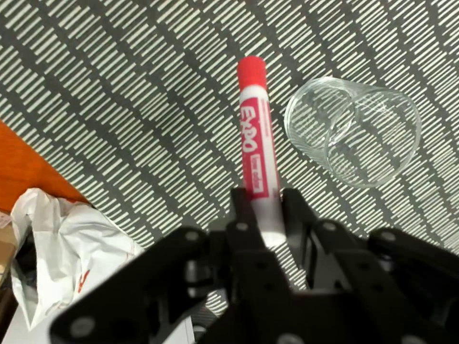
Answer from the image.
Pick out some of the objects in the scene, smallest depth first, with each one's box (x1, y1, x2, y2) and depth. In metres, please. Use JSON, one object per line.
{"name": "clear drinking glass", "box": [284, 77, 421, 187], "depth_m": 0.369}
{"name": "white plastic bag", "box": [11, 188, 142, 330], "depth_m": 0.799}

